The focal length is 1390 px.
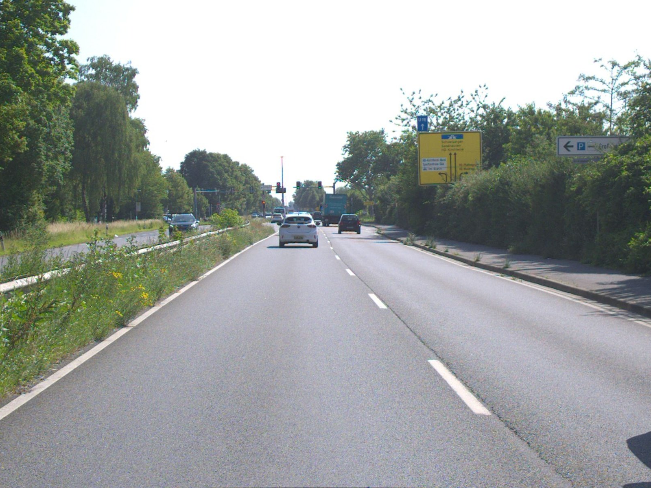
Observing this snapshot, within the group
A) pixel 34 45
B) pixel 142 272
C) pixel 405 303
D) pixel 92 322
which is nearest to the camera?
pixel 92 322

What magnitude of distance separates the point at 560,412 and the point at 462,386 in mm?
1731

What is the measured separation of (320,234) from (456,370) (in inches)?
1787

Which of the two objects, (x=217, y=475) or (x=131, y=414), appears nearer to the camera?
(x=217, y=475)

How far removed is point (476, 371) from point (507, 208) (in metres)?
42.5

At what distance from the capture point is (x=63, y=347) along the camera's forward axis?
14160 mm

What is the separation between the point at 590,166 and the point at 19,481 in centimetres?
3713

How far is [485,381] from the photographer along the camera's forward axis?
43.0 feet

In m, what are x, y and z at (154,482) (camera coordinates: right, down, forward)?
(-0.99, 1.37, 8.05)

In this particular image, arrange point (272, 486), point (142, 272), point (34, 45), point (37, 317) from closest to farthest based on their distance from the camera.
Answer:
1. point (272, 486)
2. point (37, 317)
3. point (142, 272)
4. point (34, 45)

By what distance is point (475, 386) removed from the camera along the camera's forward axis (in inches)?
500

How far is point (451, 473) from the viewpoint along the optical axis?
8.49 meters

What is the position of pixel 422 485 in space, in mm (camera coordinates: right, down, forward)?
(566, 1396, 8131)

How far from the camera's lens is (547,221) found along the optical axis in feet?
158

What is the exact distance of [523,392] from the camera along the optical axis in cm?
1240

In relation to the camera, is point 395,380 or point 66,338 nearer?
point 395,380

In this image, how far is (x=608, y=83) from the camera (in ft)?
140

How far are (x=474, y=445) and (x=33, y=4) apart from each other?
182 ft

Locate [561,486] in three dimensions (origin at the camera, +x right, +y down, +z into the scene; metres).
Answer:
(1.38, 1.41, 8.17)

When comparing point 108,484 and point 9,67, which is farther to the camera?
point 9,67

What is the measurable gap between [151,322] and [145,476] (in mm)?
11276

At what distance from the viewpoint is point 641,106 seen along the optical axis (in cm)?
4314

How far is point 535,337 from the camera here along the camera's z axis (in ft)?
59.3
